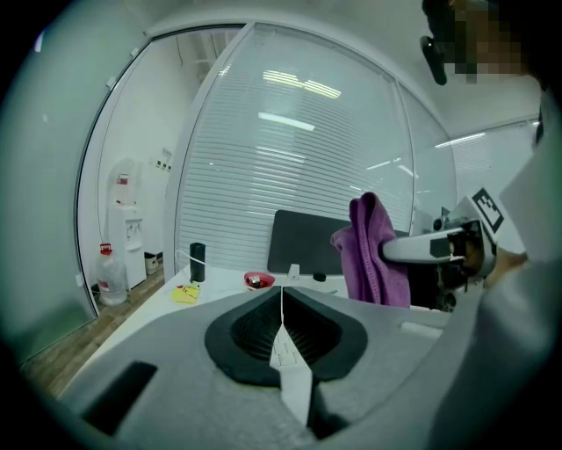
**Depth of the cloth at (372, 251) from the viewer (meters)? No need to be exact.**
~0.12 m

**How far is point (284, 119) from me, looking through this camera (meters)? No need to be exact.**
~0.49 m

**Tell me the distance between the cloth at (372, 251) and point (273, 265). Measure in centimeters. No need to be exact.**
~40 cm

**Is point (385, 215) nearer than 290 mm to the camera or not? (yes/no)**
Yes

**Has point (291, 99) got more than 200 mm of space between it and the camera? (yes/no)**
Yes

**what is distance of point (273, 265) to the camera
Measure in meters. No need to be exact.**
~0.48 m

